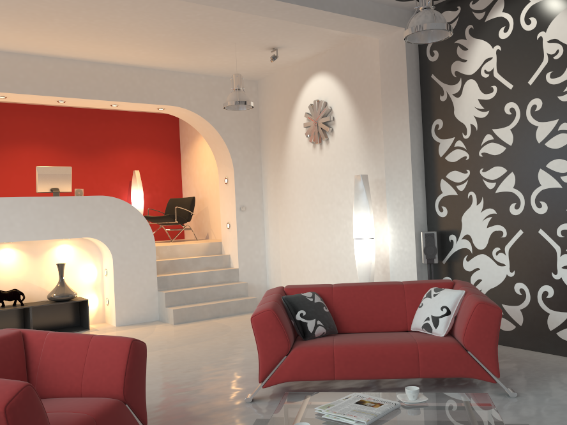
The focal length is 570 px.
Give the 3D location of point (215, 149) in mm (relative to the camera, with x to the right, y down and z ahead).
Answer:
(-1061, -982, 8852)

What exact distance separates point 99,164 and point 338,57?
5.29 meters

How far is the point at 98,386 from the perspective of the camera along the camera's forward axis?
318 cm

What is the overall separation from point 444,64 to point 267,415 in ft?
13.1

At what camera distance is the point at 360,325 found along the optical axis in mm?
4625

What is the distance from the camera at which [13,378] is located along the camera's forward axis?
317 centimetres

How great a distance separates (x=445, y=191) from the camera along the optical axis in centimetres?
593

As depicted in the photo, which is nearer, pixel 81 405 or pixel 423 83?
pixel 81 405

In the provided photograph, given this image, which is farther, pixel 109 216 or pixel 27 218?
pixel 109 216

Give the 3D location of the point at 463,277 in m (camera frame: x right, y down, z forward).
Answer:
(1.84, 0.67, 5.78)

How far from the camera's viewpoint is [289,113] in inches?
323

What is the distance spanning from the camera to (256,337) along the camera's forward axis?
13.5ft

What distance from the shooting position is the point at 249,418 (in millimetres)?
3797

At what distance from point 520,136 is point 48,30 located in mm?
5024

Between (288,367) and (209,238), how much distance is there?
6.58 m

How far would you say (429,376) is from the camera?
13.0 feet

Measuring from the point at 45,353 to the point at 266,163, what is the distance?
5771mm

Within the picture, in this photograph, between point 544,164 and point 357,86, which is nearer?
point 544,164

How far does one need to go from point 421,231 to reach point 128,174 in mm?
6557

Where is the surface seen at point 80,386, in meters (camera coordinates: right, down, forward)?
(-1.15, 0.98, 3.21)

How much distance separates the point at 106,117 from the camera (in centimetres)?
1056

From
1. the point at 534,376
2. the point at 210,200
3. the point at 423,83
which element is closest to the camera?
the point at 534,376

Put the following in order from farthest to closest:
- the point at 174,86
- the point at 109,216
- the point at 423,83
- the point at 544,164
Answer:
the point at 174,86 > the point at 109,216 > the point at 423,83 > the point at 544,164
